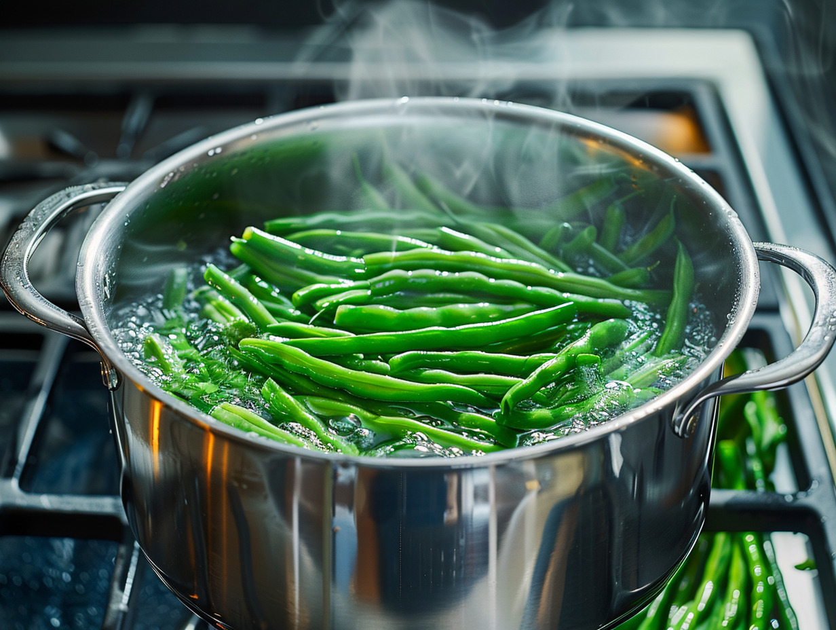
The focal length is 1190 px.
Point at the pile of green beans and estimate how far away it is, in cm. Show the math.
Pixel: (431, 323)
Opposite edges: (147, 344), (691, 302)
Apparent size = sqrt((691 - 147)**2 + (344 - 302)**2) = 546 px
Actual size ~ 18.6 cm
Distance = focal length * actual size / apparent size = 1190 * 18.6 / 546 = 40.5 cm
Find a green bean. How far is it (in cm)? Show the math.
Pixel: (449, 284)
Opposite edges: (296, 292), (627, 309)
Apparent size = sqrt((627 - 296)**2 + (309 - 292)**2) = 331 px
Actual size ~ 11.6 cm
Distance = focal length * actual size / apparent size = 1190 * 11.6 / 331 = 41.7 cm
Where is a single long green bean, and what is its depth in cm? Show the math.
Pixel: (508, 273)
Opposite edges: (365, 256), (669, 294)
Apparent size = sqrt((669 - 365)**2 + (294 - 256)**2) = 306 px
Actual size ~ 10.9 cm
Distance = focal length * actual size / apparent size = 1190 * 10.9 / 306 = 42.4 cm
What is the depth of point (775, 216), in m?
0.50
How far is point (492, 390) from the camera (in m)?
0.38
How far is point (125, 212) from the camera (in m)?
0.40
